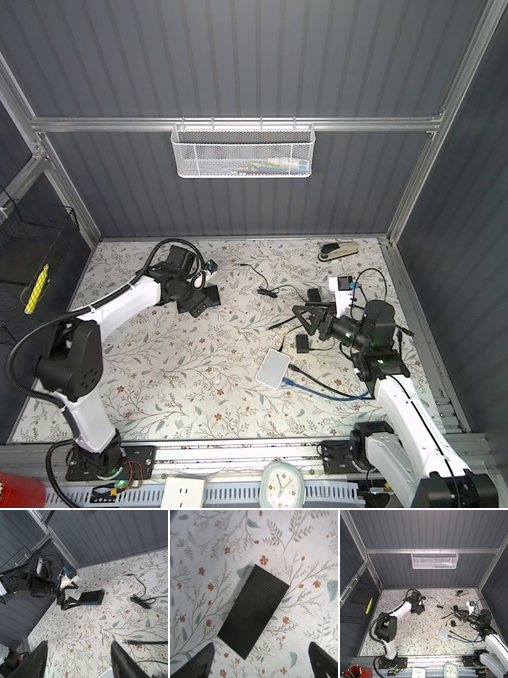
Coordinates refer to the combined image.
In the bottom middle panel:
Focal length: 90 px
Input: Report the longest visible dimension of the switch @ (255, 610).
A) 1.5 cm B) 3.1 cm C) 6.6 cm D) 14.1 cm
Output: D)
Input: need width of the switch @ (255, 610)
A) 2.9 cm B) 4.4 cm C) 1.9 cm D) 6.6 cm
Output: D)
